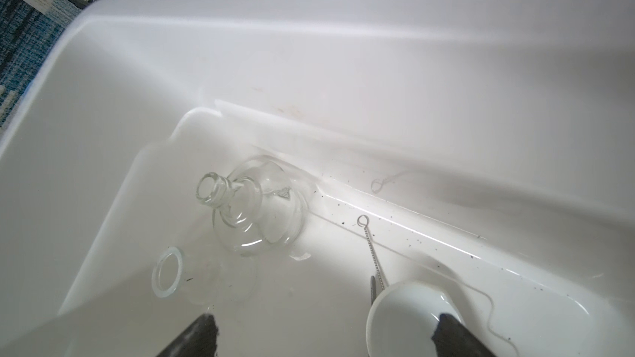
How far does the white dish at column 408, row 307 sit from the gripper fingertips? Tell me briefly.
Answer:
Estimated at 0.103 meters.
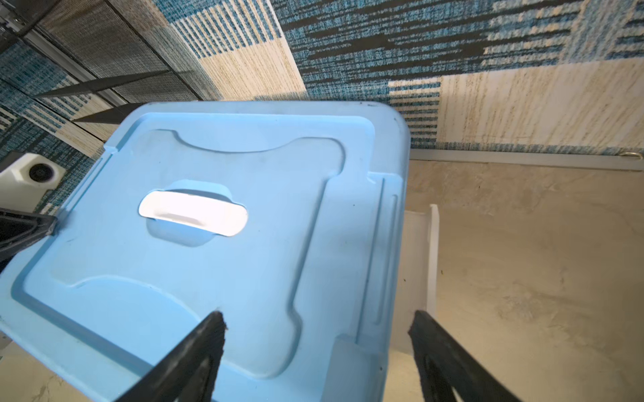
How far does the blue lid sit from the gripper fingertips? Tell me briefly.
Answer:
Estimated at 0.200 meters.
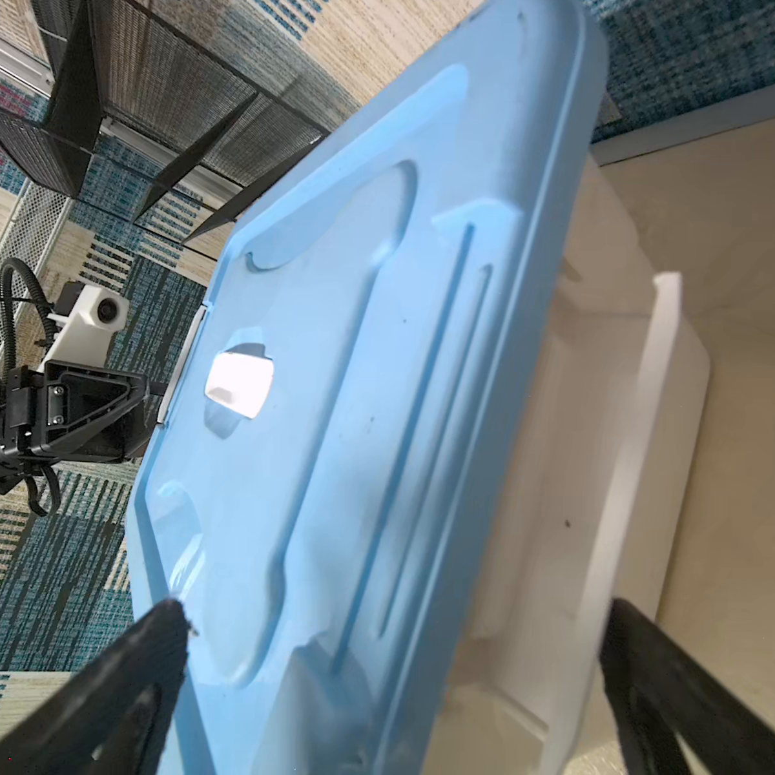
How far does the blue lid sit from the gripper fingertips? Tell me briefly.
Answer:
Estimated at 0.039 meters.
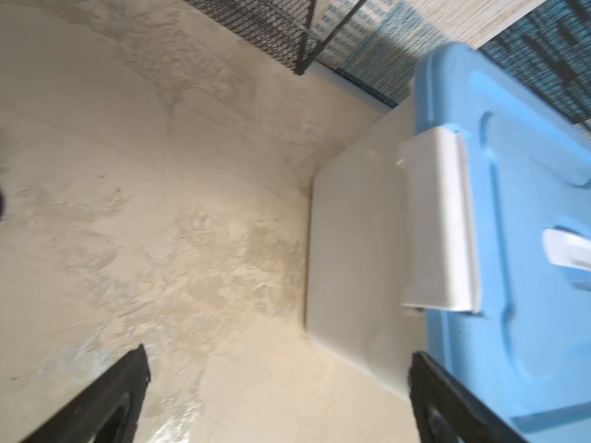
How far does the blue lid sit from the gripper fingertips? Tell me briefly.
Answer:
Estimated at 0.192 meters.
